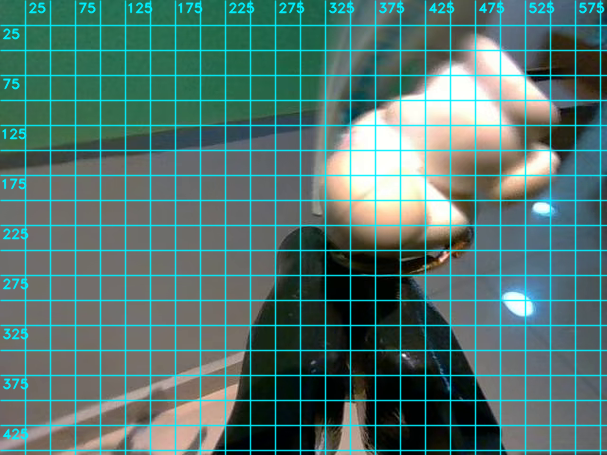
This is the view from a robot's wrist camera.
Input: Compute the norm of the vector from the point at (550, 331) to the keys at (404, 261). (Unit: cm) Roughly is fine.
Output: ~107 centimetres
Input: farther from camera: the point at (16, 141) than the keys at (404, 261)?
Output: Yes
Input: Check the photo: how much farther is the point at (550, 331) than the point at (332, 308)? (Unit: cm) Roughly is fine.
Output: ~86 centimetres
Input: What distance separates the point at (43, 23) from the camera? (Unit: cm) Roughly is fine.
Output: ~29 centimetres
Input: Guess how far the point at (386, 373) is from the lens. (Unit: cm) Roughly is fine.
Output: ~6 centimetres
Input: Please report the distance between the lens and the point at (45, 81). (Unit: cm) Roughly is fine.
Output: ~32 centimetres
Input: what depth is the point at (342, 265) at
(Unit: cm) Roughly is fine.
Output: ~7 centimetres
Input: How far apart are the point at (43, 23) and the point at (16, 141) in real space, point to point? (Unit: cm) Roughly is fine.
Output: ~11 centimetres
